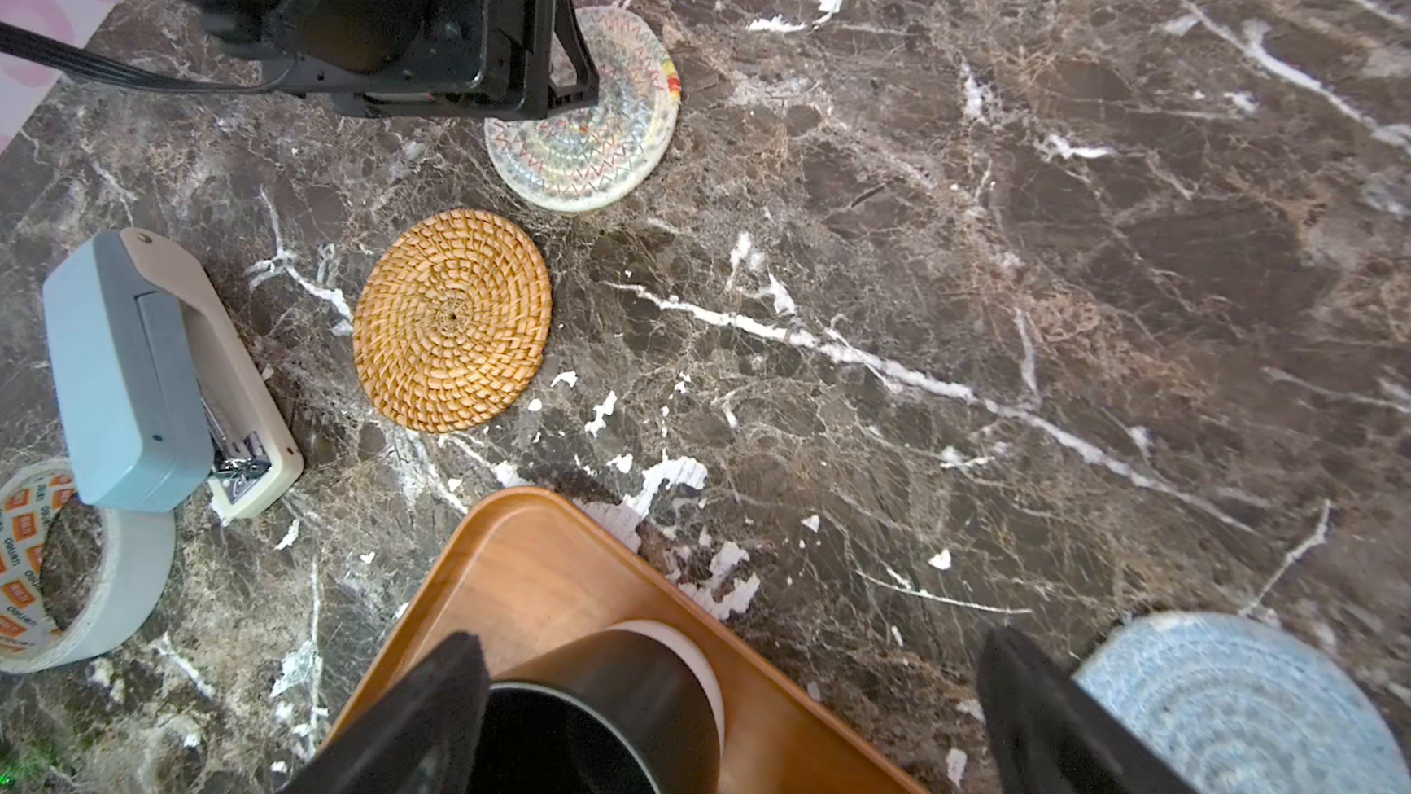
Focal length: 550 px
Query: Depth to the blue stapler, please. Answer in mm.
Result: 235mm
